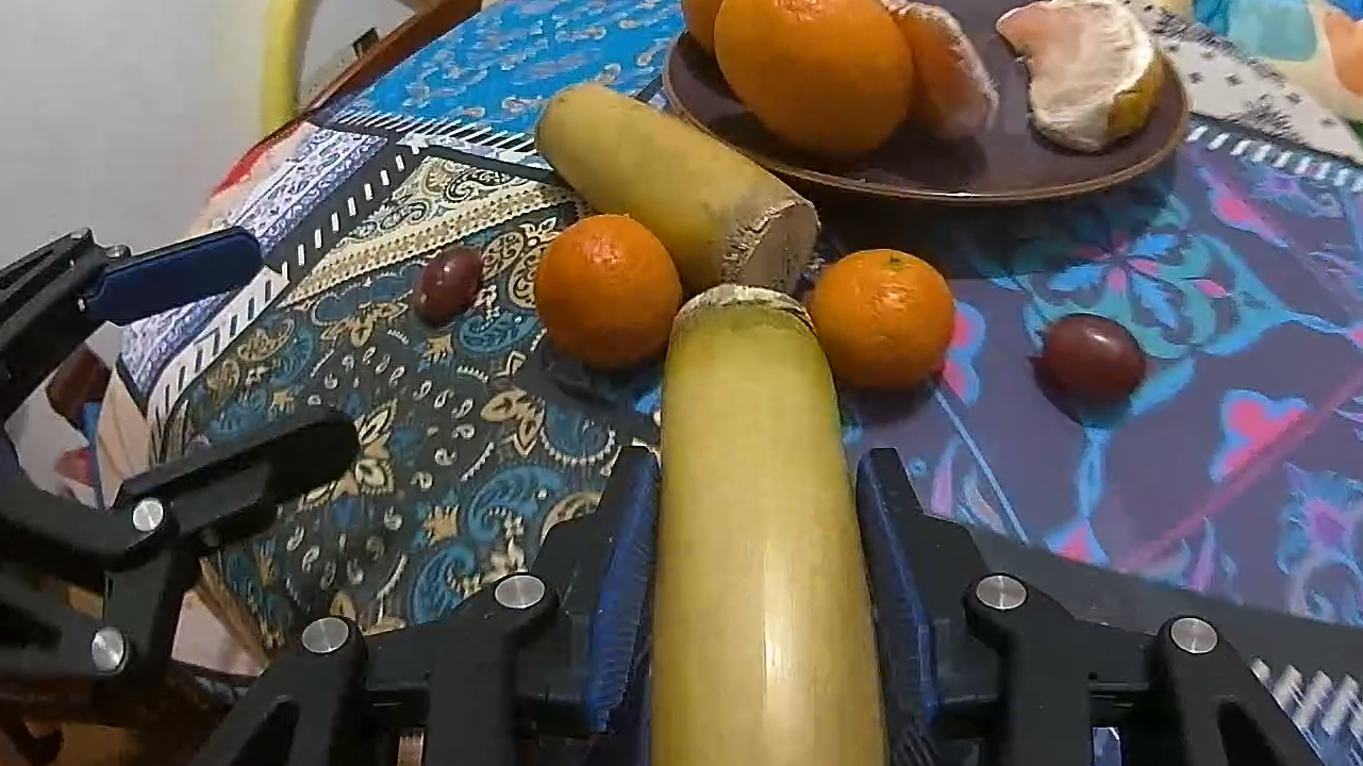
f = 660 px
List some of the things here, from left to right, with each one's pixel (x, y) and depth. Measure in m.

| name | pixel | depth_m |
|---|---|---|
| large orange fruit | [608, 294] | 0.144 |
| large orange fruit | [881, 318] | 0.134 |

